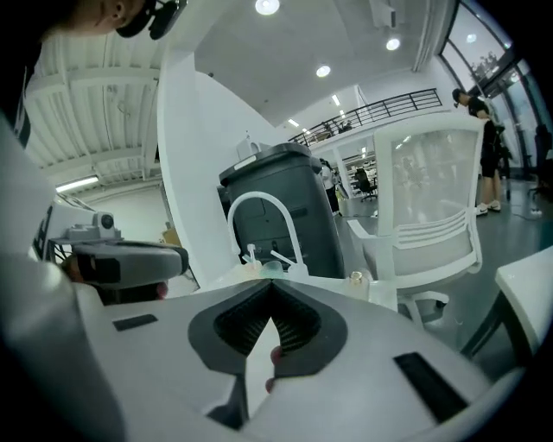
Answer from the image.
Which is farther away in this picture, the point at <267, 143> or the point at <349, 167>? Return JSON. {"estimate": "point at <349, 167>"}
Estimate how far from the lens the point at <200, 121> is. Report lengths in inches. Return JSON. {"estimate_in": 25.0}
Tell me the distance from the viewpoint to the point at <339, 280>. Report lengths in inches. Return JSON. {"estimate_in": 14.1}
